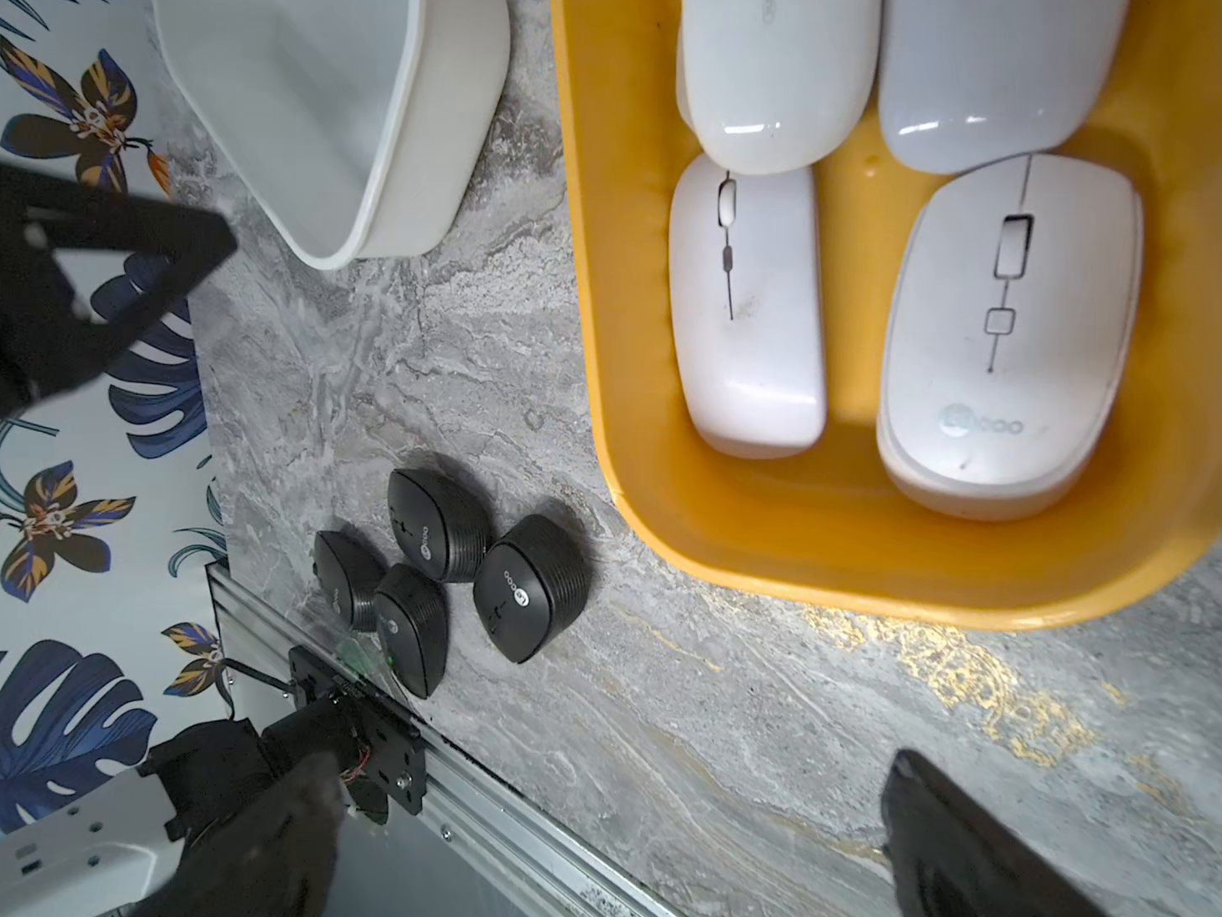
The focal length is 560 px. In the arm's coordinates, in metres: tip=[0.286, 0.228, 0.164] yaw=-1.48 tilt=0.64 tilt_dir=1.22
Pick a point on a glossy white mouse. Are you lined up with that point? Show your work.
Glossy white mouse: pixel (995, 49)
Spot straight below the gripper: (792, 596)
Error right in the picture ≈ 0.034 m
Error up in the picture ≈ 0.142 m
Picture right, in the arm's axes = (cos(yaw), sin(yaw)) = (cos(-1.48), sin(-1.48)) = (0.091, -0.996)
Picture up, in the arm's axes = (-sin(yaw), cos(yaw)) = (0.996, 0.091)
Move = error right * picture right + error up * picture up = 0.034 * (0.091, -0.996) + 0.142 * (0.996, 0.091) = (0.145, -0.021) m
New position = tip + move = (0.286, 0.228) + (0.145, -0.021) = (0.431, 0.207) m
Distance to move = sqrt(0.145^2 + (-0.021)^2) = 0.147 m
Lined up (within 0.02 m)? 0.147 >= 0.02, so no
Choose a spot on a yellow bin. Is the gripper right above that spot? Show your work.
Yellow bin: pixel (801, 528)
Spot straight below the gripper: (792, 596)
Error right in the picture ≈ -0.008 m
Error up in the picture ≈ 0.010 m
Picture right, in the arm's axes = (cos(yaw), sin(yaw)) = (cos(-1.48), sin(-1.48)) = (0.091, -0.996)
Picture up, in the arm's axes = (-sin(yaw), cos(yaw)) = (0.996, 0.091)
Move = error right * picture right + error up * picture up = -0.008 * (0.091, -0.996) + 0.010 * (0.996, 0.091) = (0.009, 0.009) m
New position = tip + move = (0.286, 0.228) + (0.009, 0.009) = (0.295, 0.237) m
Distance to move = sqrt(0.009^2 + 0.009^2) = 0.013 m
Lined up (within 0.02 m)? 0.013 < 0.02, so yes
